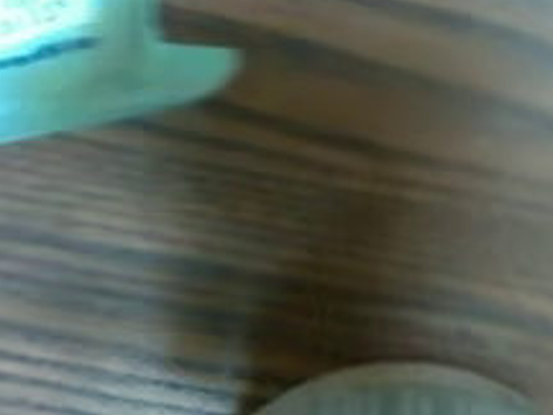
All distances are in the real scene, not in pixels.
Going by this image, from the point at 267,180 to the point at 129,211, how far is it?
21 millimetres

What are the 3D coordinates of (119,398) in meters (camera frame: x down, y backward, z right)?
(0.030, -0.134, -0.024)

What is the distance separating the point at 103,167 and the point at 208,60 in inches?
0.97

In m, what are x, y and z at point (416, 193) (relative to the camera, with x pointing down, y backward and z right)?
(-0.002, -0.122, 0.021)

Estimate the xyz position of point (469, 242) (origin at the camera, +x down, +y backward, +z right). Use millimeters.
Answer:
(5, -122, 29)

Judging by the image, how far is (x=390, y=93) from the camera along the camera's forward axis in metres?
0.120

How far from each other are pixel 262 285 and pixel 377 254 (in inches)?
0.70

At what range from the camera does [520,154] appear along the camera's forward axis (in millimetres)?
119

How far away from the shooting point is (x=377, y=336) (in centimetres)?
12.7

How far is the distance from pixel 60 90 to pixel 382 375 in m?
0.058

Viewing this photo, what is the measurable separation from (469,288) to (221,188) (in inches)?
1.55

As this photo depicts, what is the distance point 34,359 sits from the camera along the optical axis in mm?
135

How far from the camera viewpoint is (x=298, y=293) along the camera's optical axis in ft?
0.418

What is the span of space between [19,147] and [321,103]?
0.141ft

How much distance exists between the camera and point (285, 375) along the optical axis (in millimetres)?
130

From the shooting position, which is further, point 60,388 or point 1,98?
point 60,388

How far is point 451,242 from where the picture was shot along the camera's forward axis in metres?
0.123

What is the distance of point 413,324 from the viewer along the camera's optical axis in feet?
0.412

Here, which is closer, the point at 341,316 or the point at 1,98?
the point at 1,98

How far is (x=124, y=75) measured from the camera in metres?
0.109

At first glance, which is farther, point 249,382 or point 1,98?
point 249,382
